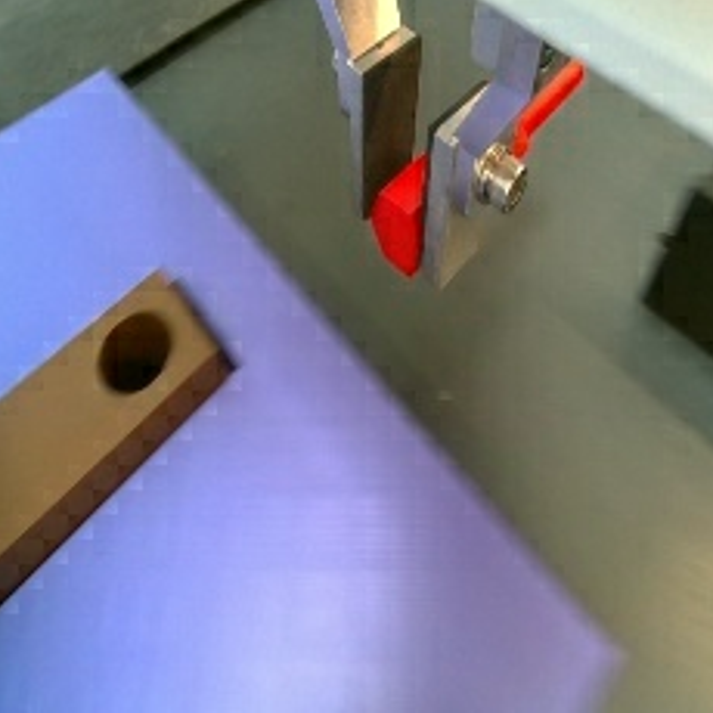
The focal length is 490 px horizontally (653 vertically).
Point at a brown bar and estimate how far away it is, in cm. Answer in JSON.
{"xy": [103, 416], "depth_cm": 11.4}
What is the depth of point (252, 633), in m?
0.101
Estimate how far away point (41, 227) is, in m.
0.157
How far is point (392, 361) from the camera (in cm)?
19.2
